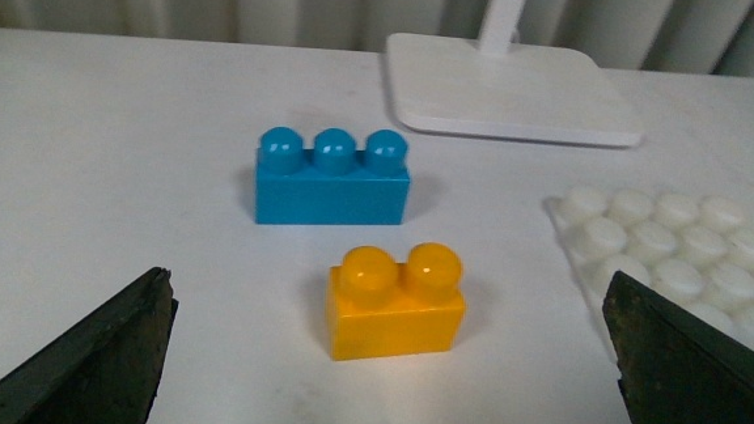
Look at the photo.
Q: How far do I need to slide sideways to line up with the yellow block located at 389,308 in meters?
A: 0.016 meters right, approximately.
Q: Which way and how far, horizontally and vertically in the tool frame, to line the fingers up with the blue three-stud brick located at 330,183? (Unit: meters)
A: The gripper should go 0.012 meters left and 0.089 meters down.
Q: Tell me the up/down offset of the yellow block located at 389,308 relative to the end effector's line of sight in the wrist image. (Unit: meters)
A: Should be 0.103 meters down.
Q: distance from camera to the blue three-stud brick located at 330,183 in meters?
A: Estimated at 0.320 meters.
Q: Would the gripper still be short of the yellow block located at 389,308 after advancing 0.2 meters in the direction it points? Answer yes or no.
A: no
